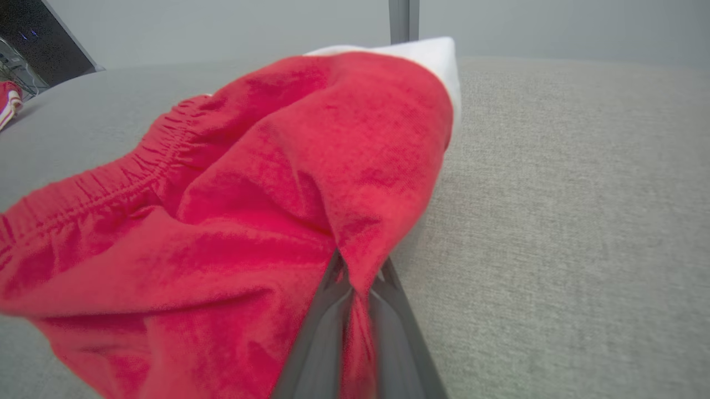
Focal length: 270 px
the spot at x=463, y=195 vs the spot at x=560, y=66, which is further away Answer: spot at x=560, y=66
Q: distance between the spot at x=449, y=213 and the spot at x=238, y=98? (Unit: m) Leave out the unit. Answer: 0.11
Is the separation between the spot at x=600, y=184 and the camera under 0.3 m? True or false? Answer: true
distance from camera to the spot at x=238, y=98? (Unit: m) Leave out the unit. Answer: 0.12
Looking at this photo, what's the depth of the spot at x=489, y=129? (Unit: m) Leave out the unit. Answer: 0.17
